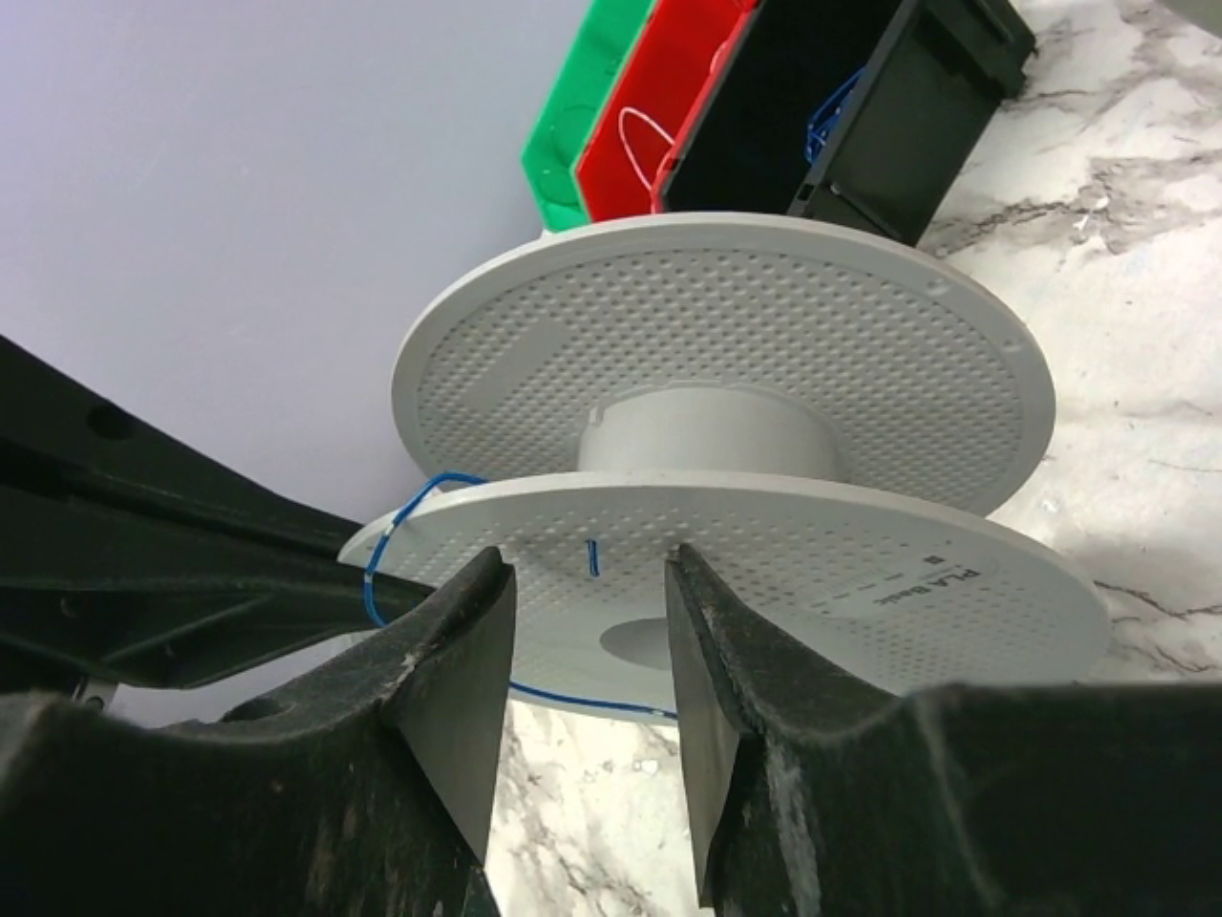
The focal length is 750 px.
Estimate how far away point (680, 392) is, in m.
0.20
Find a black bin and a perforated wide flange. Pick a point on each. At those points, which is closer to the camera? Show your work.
Black bin: at (940, 58), depth ≈ 31.0 cm
Perforated wide flange: at (837, 319), depth ≈ 17.1 cm
Compare the depths: 17.1 < 31.0
Answer: perforated wide flange
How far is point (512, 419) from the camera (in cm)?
22.4
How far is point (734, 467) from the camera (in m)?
0.19
